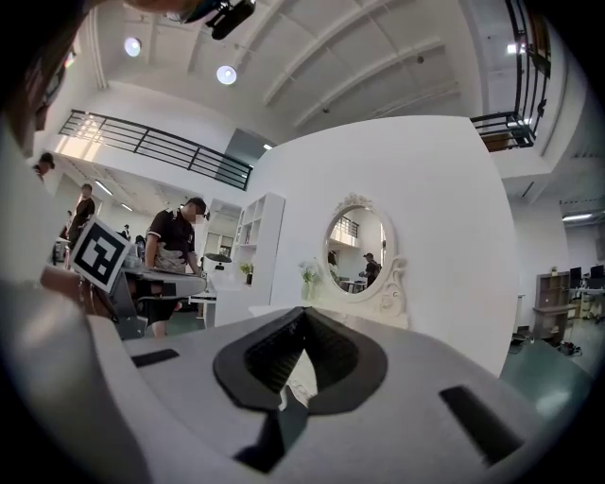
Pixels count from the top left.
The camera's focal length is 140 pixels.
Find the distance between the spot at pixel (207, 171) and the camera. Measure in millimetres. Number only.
3135
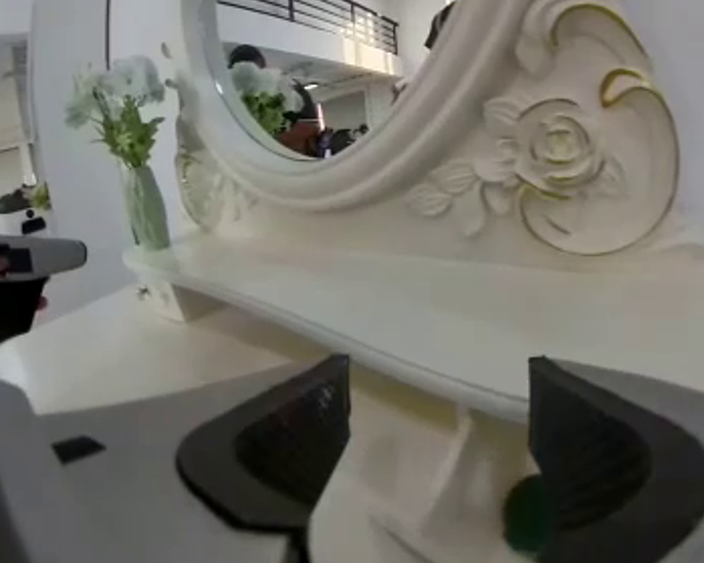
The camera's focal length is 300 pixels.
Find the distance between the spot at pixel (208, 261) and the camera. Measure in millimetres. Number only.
376
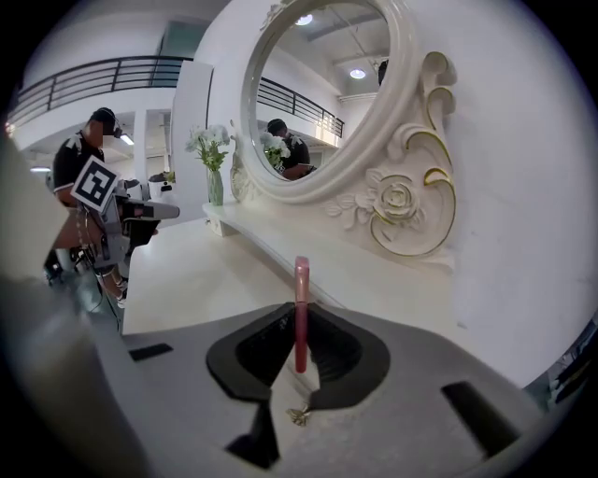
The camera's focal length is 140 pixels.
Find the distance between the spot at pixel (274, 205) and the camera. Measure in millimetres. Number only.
382
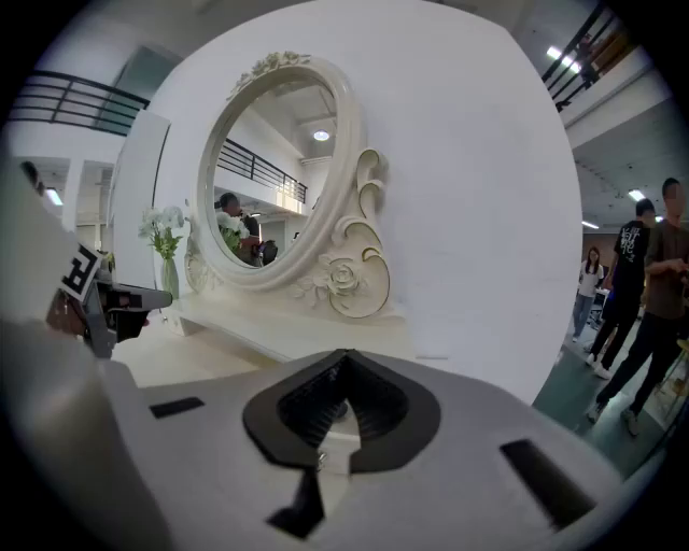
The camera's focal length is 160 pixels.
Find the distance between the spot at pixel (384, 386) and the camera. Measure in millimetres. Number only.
68
